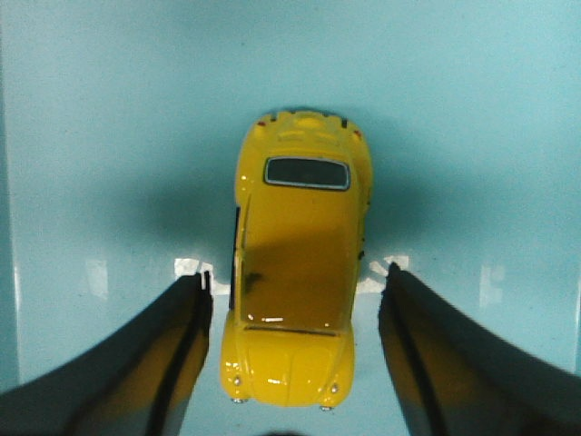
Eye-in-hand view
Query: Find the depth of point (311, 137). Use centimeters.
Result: 14.7 centimeters.
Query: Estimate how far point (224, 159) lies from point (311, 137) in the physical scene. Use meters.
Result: 0.042 meters.
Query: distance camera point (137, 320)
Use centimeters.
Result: 9.1 centimeters.
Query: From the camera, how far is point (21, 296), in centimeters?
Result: 17.5 centimeters.
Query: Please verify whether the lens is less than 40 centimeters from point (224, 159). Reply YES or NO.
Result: YES.
